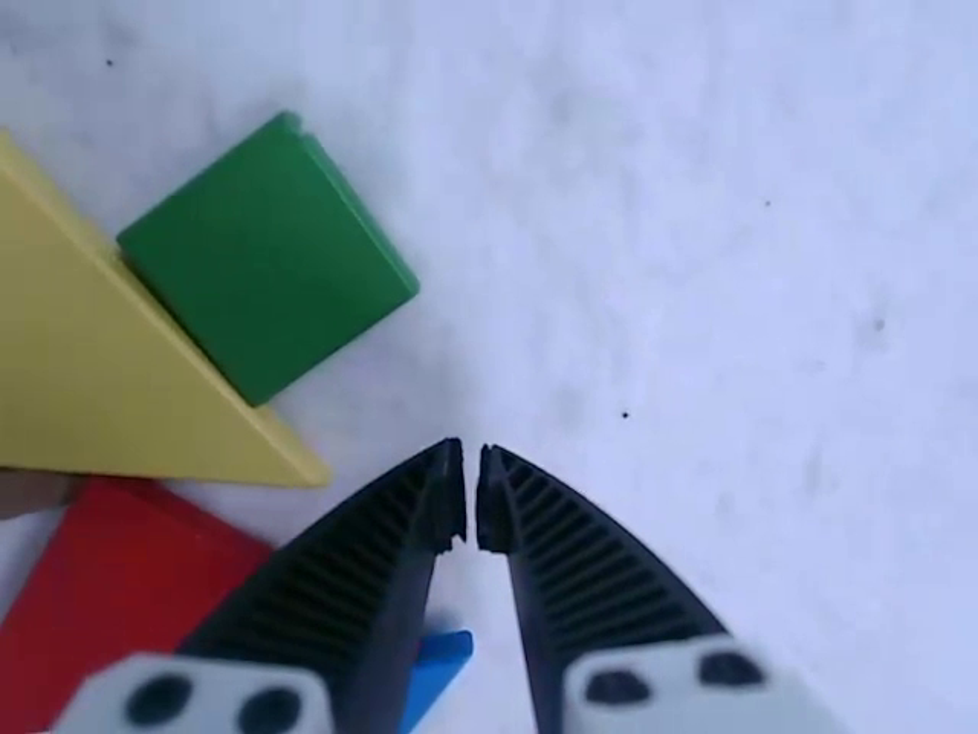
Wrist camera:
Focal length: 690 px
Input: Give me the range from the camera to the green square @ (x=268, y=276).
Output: From the viewpoint of this photo, the green square @ (x=268, y=276) is 11.4 cm away.
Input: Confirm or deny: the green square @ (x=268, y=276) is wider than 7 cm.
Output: no
